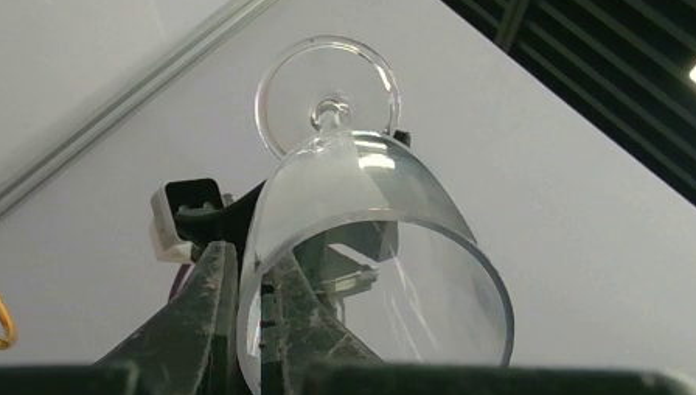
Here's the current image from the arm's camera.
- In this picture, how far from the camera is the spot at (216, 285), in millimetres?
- 114 mm
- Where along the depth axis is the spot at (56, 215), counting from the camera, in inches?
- 34.0 in
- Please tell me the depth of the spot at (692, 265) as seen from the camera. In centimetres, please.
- 85.4 cm
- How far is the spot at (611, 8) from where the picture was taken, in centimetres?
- 219.2 cm
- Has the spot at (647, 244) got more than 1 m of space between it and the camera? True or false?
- false
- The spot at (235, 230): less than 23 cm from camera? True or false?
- false
